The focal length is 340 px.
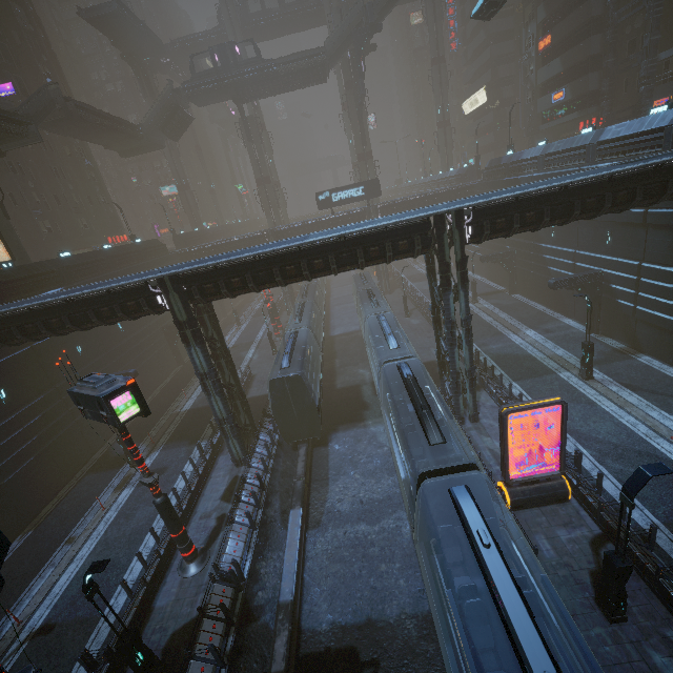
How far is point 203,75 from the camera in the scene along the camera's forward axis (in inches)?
1610

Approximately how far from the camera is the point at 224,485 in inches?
761

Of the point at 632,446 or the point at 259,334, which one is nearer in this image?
the point at 632,446

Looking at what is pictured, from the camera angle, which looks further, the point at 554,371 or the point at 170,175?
the point at 170,175

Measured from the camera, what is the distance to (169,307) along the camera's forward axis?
1683cm

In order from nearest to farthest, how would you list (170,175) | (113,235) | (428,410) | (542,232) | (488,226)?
(428,410) → (488,226) → (542,232) → (113,235) → (170,175)

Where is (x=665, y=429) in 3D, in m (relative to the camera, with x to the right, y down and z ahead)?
(15.88, 4.50, 16.27)

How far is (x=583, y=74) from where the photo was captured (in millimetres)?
34500

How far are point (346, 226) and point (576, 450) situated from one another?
15.0m

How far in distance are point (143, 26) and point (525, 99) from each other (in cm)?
5465

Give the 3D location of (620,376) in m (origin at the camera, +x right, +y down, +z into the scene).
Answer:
(17.38, 2.47, 20.56)

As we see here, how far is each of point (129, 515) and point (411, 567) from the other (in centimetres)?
1537

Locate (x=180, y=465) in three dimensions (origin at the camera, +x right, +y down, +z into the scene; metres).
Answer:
(-10.17, 8.39, 21.92)

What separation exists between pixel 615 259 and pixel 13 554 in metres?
40.2

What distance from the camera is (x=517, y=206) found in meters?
14.8

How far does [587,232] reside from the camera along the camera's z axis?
988 inches

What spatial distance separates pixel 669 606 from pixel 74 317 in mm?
25393

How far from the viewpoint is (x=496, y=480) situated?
15.7m

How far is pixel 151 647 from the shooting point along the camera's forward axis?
40.5 ft

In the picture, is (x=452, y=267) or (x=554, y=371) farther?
(x=452, y=267)

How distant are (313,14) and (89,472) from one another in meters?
68.9

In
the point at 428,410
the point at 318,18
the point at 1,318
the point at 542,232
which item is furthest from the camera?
the point at 318,18

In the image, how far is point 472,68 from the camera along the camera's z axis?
59844 mm
